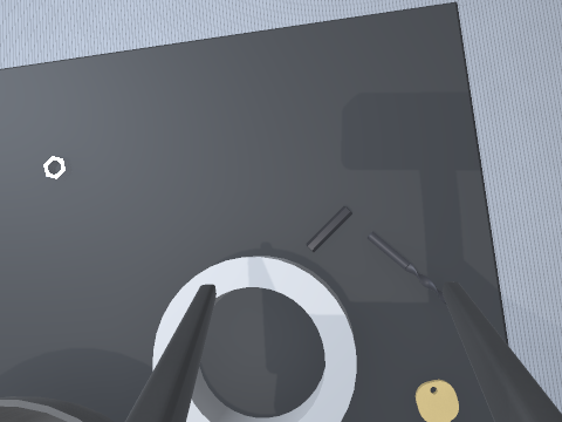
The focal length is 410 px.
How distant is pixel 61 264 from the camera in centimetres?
26.1

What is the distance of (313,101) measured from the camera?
0.811 feet

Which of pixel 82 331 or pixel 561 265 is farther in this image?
pixel 561 265

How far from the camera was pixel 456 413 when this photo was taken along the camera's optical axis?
0.22m

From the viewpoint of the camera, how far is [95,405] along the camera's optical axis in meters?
0.25

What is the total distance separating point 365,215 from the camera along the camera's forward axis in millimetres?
236

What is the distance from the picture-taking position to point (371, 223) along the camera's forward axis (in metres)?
0.23

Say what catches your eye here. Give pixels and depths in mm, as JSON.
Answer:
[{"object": "nut", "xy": [53, 165], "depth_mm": 265}]

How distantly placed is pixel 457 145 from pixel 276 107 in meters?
0.11

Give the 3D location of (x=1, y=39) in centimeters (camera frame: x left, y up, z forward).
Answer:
(70.3, 43.5, 108.1)

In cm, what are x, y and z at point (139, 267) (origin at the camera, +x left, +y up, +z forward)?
(8.5, -3.4, 25.3)

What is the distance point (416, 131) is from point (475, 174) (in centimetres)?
4.2

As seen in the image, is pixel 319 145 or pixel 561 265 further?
pixel 561 265

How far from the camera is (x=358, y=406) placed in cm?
22.7

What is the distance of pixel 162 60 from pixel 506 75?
877 millimetres

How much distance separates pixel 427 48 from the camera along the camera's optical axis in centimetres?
24.0

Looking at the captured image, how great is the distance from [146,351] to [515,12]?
40.95 inches
